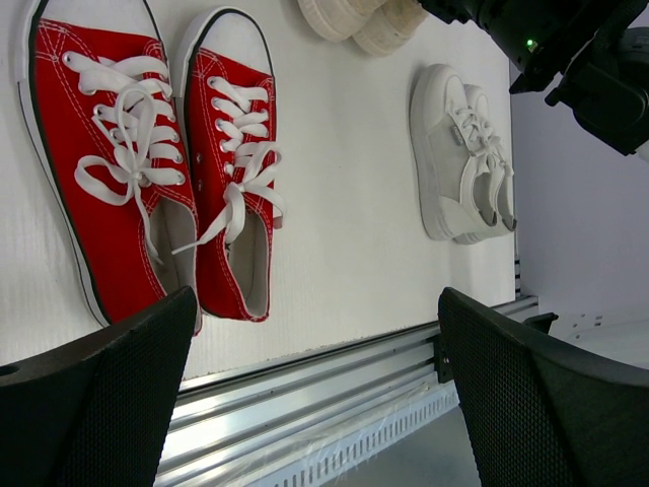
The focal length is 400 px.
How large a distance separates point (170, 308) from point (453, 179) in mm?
460

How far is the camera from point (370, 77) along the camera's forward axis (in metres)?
0.482

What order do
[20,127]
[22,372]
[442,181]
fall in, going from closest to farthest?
[22,372], [20,127], [442,181]

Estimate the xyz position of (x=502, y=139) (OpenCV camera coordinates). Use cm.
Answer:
(33.7, -20.2, 75.4)

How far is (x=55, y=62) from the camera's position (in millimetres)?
229

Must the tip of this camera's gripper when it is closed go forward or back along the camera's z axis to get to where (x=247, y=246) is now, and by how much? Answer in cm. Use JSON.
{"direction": "forward", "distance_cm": 14.9}

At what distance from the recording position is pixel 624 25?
27.1 cm

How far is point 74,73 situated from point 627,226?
87.1cm

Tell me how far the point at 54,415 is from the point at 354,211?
40.3 cm

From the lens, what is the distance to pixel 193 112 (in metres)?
0.288

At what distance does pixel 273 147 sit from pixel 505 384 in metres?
0.247

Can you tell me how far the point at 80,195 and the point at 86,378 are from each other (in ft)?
0.640

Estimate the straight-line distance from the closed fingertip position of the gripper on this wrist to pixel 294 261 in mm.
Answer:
249

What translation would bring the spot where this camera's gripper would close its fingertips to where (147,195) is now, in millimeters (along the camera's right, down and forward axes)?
(-110, -50, 103)

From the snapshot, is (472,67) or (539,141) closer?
(472,67)

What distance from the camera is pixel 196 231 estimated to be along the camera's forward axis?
25.2 cm

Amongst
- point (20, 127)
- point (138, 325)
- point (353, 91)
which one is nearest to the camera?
point (138, 325)

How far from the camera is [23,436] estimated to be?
63mm

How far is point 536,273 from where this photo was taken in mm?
852

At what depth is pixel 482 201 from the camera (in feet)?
1.742

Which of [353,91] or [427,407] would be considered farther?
[427,407]

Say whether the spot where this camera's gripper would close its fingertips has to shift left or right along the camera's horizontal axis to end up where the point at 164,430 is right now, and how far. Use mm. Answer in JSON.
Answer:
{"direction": "left", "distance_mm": 45}

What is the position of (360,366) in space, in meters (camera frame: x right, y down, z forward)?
(0.041, 0.141, 0.463)

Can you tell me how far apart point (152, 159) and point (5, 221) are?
0.098m

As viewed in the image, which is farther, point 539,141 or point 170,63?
point 539,141

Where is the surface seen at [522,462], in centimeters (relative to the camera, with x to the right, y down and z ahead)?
(4.5, 4.9, 8.9)

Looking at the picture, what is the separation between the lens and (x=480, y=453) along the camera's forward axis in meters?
0.113
